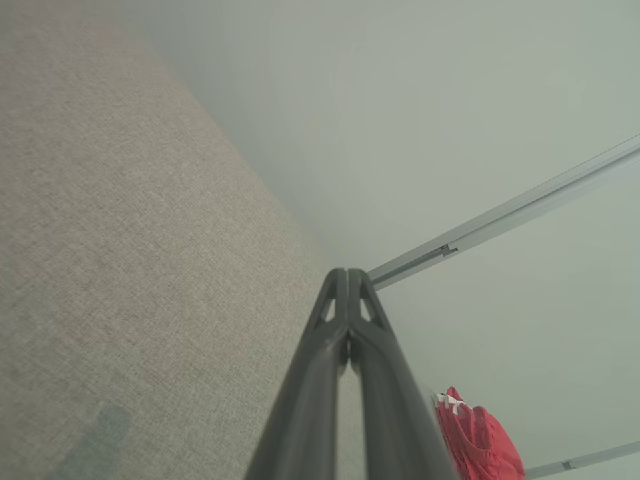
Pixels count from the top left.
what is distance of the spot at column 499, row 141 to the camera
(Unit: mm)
The distance from the camera to the spot at column 499, row 141 is 600 mm.
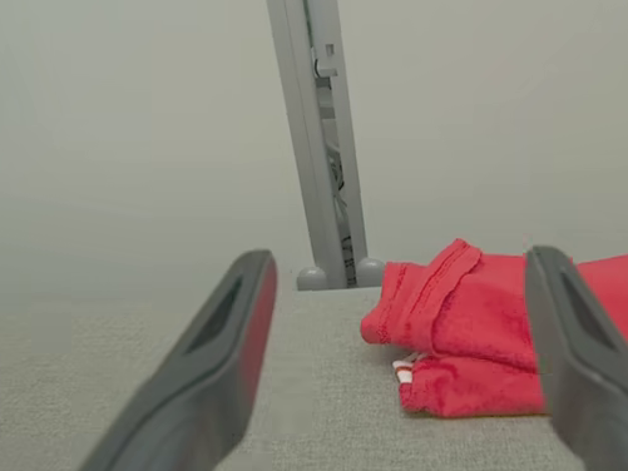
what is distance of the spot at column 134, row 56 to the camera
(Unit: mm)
The distance from the camera to the spot at column 134, row 56 is 691 mm.
